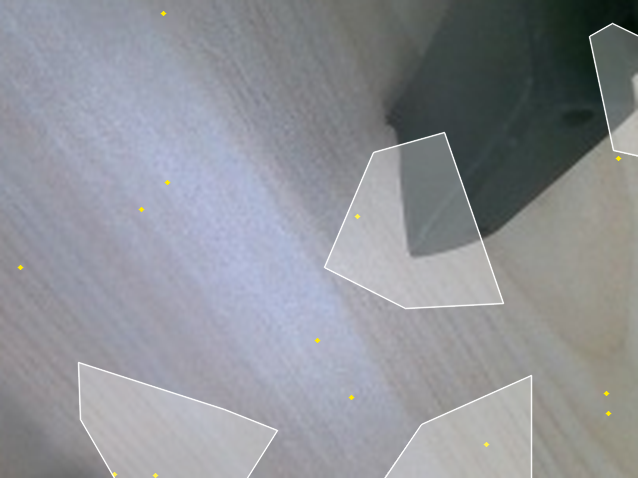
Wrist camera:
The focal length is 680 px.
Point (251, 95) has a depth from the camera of 100 millimetres.
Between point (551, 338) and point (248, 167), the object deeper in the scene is point (551, 338).
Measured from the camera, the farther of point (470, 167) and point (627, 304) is point (627, 304).
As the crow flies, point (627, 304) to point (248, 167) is 72 millimetres.
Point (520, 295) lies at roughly 125 millimetres from the camera.
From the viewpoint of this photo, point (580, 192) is 118 millimetres away.
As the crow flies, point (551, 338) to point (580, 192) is 29 millimetres.
